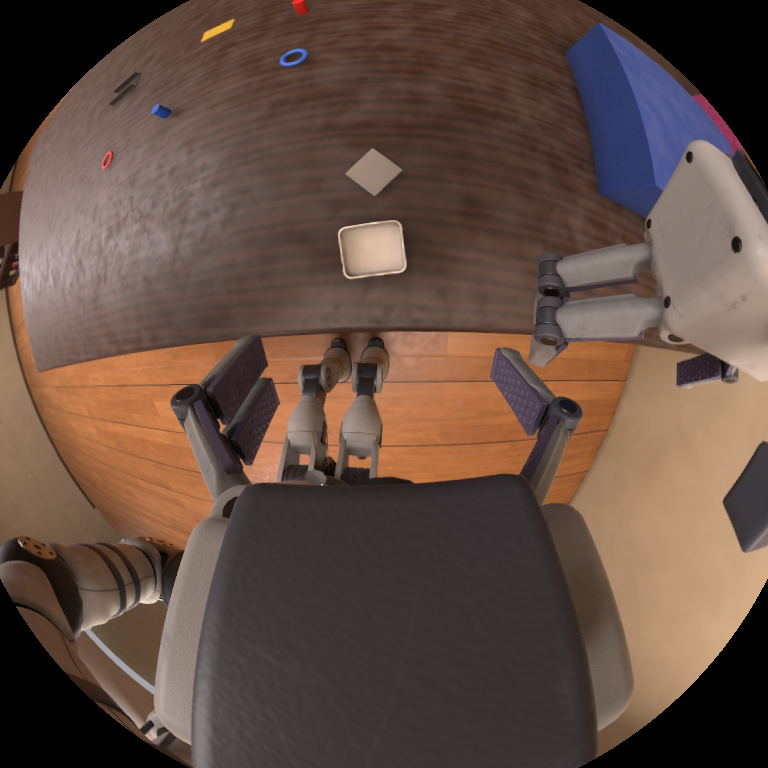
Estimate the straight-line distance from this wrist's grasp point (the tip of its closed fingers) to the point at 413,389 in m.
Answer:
1.118

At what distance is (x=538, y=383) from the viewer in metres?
0.098

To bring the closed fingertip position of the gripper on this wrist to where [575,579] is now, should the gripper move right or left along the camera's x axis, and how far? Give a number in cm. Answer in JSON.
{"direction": "right", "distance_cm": 3.3}

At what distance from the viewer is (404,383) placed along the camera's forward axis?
1228 millimetres

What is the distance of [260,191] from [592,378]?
66.10 inches

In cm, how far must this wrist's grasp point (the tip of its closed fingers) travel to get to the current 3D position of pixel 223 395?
7.7

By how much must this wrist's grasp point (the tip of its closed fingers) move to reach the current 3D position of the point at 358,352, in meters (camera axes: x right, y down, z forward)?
(-0.114, -0.133, 1.035)

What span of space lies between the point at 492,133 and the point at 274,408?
1.311 feet

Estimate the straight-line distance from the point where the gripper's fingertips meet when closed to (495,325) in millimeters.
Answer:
252

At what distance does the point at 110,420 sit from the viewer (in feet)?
4.907

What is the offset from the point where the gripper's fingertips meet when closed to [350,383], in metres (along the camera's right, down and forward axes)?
(-0.159, 0.007, 1.104)

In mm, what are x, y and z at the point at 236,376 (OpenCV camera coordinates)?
(-62, -3, 96)

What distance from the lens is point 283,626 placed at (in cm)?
1.2

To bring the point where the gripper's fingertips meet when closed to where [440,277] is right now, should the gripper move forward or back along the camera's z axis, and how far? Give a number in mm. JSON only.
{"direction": "forward", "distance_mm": 166}

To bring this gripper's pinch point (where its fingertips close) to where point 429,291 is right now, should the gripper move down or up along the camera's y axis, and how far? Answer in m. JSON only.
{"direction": "up", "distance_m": 0.106}

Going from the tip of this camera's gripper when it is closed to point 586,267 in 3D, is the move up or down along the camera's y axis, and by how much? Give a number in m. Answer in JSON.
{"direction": "up", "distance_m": 0.041}

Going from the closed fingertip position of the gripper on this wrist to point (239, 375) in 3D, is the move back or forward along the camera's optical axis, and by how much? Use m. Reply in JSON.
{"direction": "back", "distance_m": 0.033}

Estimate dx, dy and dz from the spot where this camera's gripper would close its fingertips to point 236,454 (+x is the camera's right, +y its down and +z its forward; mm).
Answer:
(-66, 42, -31)

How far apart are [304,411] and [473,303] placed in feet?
1.648

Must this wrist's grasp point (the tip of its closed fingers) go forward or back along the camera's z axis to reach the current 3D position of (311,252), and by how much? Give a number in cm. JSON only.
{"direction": "forward", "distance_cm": 15.5}
